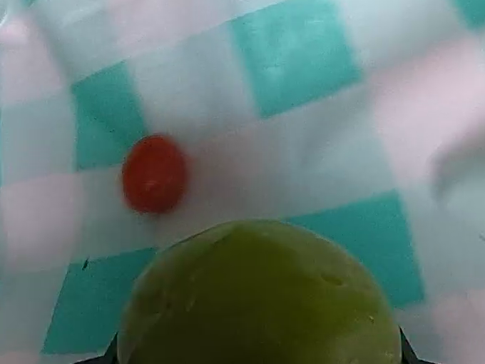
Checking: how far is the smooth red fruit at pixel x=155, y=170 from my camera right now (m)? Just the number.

0.217

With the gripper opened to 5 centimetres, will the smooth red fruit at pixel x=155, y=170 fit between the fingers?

yes

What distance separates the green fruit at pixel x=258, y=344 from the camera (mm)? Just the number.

75

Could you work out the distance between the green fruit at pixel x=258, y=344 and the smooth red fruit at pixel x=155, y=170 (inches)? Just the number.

6.2

